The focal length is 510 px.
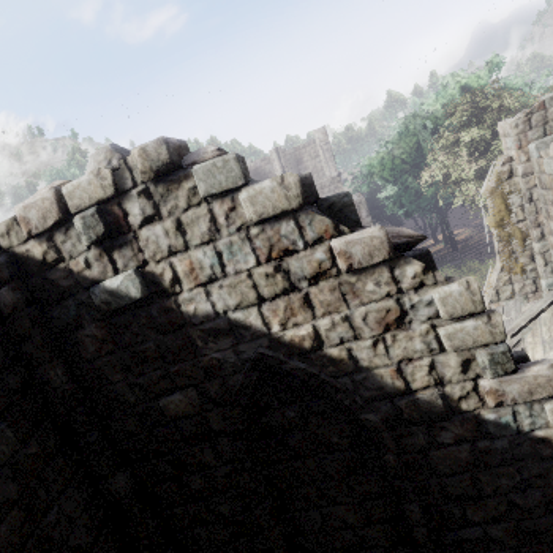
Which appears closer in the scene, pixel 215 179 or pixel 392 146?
pixel 215 179

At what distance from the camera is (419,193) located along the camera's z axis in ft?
119

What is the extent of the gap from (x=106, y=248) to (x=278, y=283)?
214 centimetres

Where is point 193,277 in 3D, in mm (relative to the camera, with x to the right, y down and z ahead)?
(-1017, 22, 6056)

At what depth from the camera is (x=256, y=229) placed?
19.3 feet

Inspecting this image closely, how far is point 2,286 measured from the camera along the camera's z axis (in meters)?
5.91

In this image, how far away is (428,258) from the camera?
6.22 metres

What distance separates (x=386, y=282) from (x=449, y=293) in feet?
2.27

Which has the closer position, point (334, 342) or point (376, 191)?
point (334, 342)

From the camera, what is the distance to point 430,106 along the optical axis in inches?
1798

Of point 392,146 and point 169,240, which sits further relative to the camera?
point 392,146

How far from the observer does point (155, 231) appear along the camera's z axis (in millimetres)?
5995

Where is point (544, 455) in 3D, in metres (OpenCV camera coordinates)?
(3.22, 2.19, 6.16)

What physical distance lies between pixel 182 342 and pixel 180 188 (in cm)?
186

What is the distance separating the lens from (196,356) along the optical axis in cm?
626

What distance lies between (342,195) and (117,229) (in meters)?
2.70

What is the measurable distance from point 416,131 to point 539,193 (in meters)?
22.7

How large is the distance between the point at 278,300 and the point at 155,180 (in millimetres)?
1989

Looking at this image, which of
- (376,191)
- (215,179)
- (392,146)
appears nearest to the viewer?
(215,179)

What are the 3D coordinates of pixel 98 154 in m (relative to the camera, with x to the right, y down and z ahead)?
(-2.10, -1.42, 5.97)

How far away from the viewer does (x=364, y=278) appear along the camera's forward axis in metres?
5.89

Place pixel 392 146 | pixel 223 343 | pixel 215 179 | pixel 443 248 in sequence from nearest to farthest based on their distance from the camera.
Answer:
pixel 215 179 < pixel 223 343 < pixel 392 146 < pixel 443 248

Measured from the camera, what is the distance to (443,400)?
6041mm
